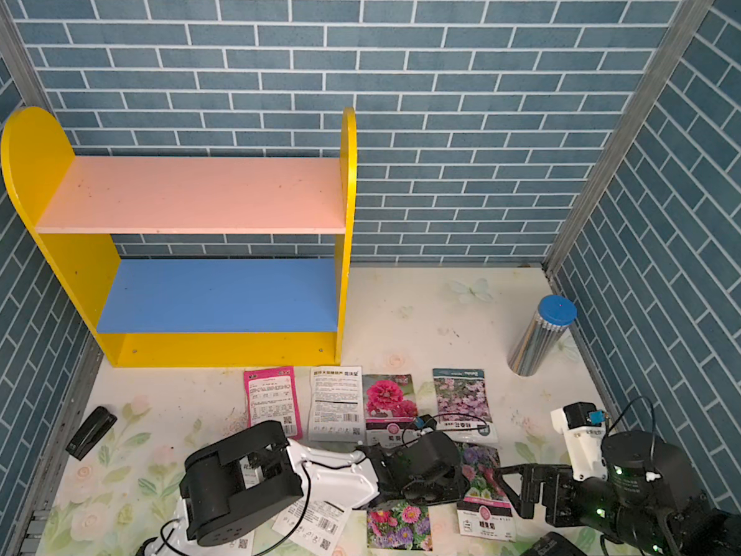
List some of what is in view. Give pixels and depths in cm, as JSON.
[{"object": "steel bottle blue cap", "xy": [544, 329], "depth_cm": 90.1}]
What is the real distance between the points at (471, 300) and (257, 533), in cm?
74.7
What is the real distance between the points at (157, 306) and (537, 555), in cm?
79.9
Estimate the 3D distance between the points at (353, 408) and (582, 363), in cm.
54.5
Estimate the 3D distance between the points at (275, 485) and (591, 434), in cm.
39.3
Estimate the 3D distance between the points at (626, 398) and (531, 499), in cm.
59.9
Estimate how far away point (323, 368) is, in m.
1.022
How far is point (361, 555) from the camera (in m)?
0.794
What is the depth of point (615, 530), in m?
0.501
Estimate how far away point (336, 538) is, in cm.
80.6
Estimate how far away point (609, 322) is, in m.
1.044
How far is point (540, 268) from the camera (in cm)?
126.5
